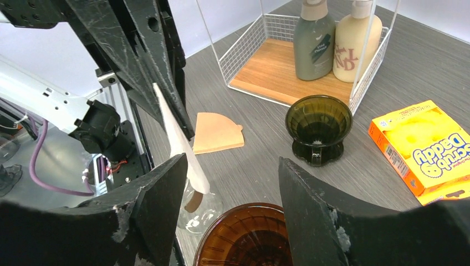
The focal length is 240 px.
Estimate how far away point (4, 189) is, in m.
0.592
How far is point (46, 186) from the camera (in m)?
0.385
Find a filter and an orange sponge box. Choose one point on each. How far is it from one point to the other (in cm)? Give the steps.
Filter: at (318, 116), depth ≈ 43.7 cm
Orange sponge box: at (422, 139), depth ≈ 37.0 cm
Offset in the image plane ≈ 14.5 cm
Depth offset = 43.7 - 37.0 = 6.7 cm
Total distance = sqrt(offset in the image plane^2 + depth offset^2) = sqrt(14.5^2 + 6.7^2) = 16.0 cm
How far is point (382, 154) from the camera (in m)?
0.414
